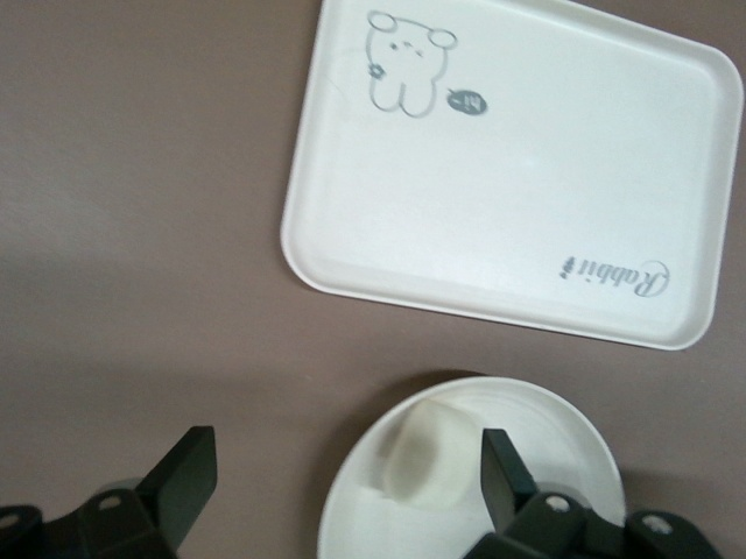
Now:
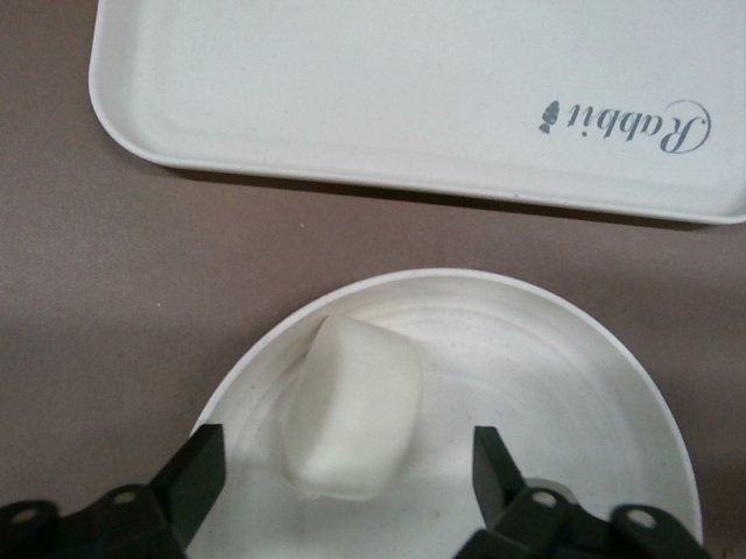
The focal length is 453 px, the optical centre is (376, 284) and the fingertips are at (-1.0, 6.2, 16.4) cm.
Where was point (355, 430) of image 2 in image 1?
[446, 478]
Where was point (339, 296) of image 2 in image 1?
[435, 391]
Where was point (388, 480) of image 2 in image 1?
[455, 503]
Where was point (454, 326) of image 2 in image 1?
[493, 404]
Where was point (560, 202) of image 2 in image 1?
[568, 328]
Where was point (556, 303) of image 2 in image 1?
[565, 405]
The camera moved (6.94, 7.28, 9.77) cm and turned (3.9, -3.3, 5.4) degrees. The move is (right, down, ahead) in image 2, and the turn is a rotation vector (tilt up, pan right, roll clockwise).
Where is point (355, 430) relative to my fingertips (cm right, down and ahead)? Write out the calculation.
In image 1: (446, 478)
Lens distortion: small
Corrected for the turn = (446, 478) rotated by (-3.9, 3.3, -5.4) degrees = (496, 509)
Disparity in x = 496 − 355 = 141 px
Pixels from centre = 496 − 376 = 120 px
Depth = (focal length × move right − pixels from centre × move ahead) / disparity = (453 × 6.94 − 120 × 9.77) / 141 = (3143.82 − 1172.4) / 141 = 1971.42 / 141 = 14.0 cm
Right of the camera = (x − centre x) × depth / focal length = (355 − 376) × 14.0 / 453 = -0.6 cm
Down from the camera = (y − centre y) × depth / focal length = (430 − 284) × 14.0 / 453 = 4.5 cm
Offset = (right, down, depth) − fingertips = (-0.6, 4.5, 14.0) − (-1.0, 6.2, 16.4) = (0.4, -1.7, -2.4) cm
Between the fingers? no
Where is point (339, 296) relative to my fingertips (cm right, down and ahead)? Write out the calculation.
In image 1: (435, 391)
Lens distortion: small
Corrected for the turn = (435, 391) rotated by (-3.9, 3.3, -5.4) degrees = (475, 418)
Disparity in x = 475 − 339 = 136 px
Pixels from centre = 475 − 376 = 99 px
Depth = (focal length × move right − pixels from centre × move ahead) / disparity = (453 × 6.94 − 99 × 9.77) / 136 = (3143.82 − 967.23) / 136 = 2176.59 / 136 = 16.0 cm
Right of the camera = (x − centre x) × depth / focal length = (339 − 376) × 16.0 / 453 = -1.3 cm
Down from the camera = (y − centre y) × depth / focal length = (296 − 284) × 16.0 / 453 = 0.4 cm
Offset = (right, down, depth) − fingertips = (-1.3, 0.4, 16.0) − (-1.0, 6.2, 16.4) = (-0.3, -5.8, -0.4) cm
Between the fingers? no
